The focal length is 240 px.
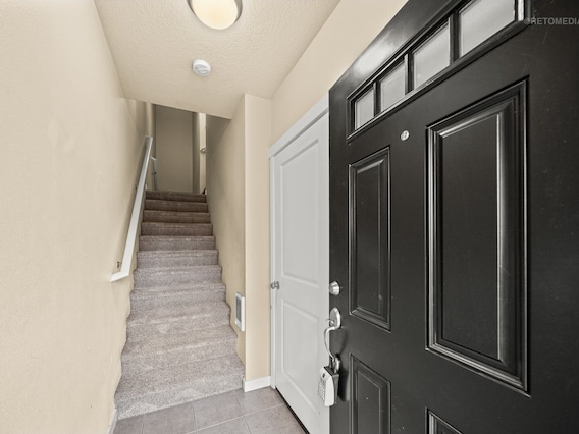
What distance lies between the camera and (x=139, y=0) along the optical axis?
1209 mm

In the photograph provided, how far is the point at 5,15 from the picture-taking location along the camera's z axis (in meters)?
0.60

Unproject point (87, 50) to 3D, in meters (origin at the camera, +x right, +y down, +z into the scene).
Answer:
(-0.97, -0.80, 1.12)

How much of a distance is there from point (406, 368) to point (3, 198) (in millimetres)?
1181

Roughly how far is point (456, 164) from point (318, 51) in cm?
120

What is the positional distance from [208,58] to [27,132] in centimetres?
127

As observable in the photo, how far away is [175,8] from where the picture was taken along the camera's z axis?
1.26 metres

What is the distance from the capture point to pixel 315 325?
1.48 m

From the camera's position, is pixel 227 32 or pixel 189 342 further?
pixel 189 342

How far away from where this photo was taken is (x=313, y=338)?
1497 mm

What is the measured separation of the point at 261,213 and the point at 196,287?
1162 millimetres

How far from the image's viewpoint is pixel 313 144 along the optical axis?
1.50m

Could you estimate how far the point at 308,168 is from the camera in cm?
156

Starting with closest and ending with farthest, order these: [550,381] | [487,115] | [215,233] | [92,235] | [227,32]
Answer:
[550,381] < [487,115] < [92,235] < [227,32] < [215,233]

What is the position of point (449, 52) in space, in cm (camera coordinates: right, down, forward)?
(42, -43, 66)

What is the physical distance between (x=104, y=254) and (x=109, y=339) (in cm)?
55

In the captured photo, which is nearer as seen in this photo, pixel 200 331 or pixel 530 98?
pixel 530 98

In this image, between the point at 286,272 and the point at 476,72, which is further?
the point at 286,272

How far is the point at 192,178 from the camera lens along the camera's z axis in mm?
5392

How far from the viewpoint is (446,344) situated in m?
0.63

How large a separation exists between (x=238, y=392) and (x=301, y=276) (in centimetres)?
119

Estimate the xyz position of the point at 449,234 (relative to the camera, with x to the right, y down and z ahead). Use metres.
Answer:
(0.40, 0.05, 0.64)

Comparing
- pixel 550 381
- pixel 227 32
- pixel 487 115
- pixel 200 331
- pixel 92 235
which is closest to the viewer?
pixel 550 381
